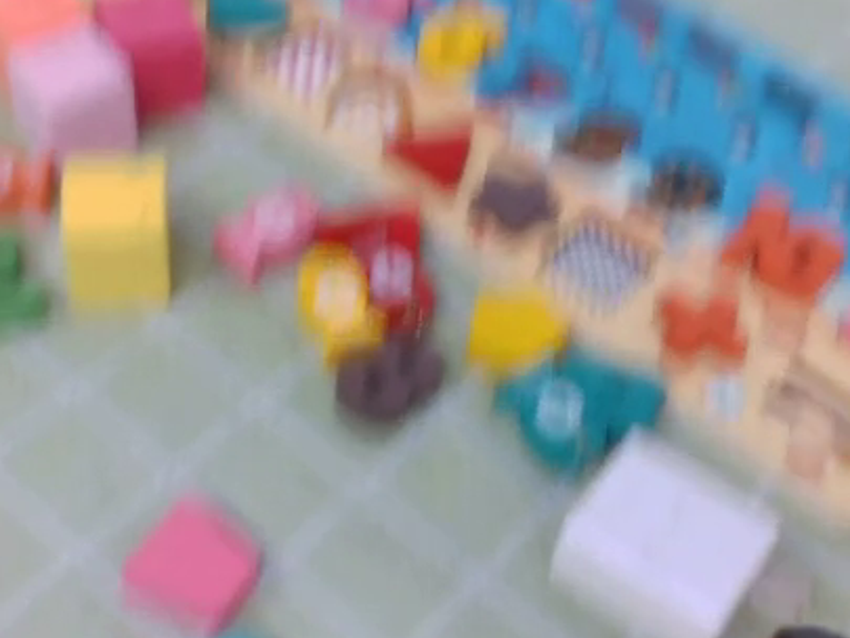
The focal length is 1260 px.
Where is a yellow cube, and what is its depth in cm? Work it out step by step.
Pixel: (112, 196)
Edges: (115, 156), (115, 311)
Apparent size = 311 - 156 = 155 px
True size ~ 5.4 cm
Depth = focal length * true size / apparent size = 1260 * 5.4 / 155 = 43.9 cm
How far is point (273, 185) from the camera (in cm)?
48.8
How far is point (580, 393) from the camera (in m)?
0.420
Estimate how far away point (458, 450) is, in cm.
41.6
